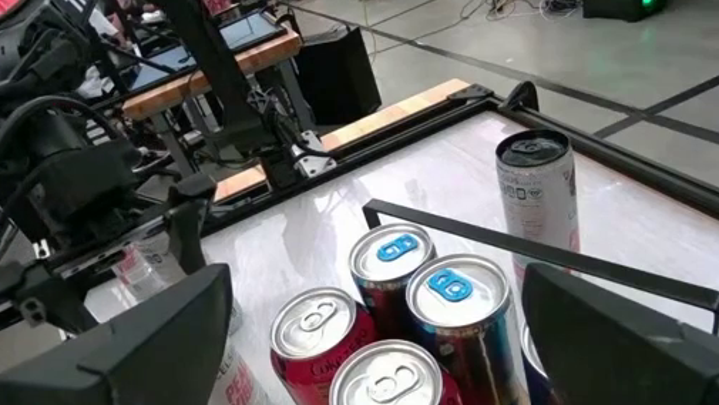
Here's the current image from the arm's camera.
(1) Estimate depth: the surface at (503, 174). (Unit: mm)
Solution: I'd say 368 millimetres.
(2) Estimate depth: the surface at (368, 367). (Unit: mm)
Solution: I'd say 227 millimetres.
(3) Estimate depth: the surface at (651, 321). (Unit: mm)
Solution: I'd say 85 millimetres.
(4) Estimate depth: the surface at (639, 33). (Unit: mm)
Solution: I'd say 2907 millimetres.
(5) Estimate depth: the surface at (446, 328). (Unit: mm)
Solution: I'd say 221 millimetres.
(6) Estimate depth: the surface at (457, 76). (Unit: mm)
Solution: I'd say 3117 millimetres.
